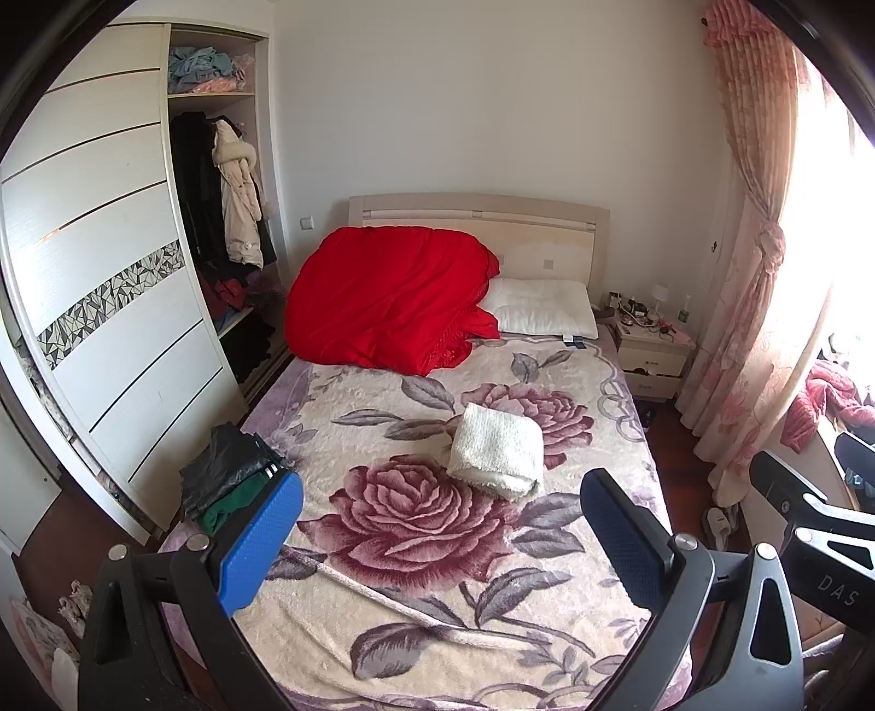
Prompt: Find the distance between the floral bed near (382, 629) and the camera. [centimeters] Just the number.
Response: 45.0

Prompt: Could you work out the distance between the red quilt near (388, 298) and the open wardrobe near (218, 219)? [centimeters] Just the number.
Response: 130.3

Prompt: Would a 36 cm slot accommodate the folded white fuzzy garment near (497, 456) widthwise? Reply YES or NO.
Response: YES

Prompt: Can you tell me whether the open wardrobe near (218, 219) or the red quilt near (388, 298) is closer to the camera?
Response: red quilt

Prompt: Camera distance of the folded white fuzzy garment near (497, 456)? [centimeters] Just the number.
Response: 73.5

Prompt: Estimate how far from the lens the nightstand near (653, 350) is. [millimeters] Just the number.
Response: 1469

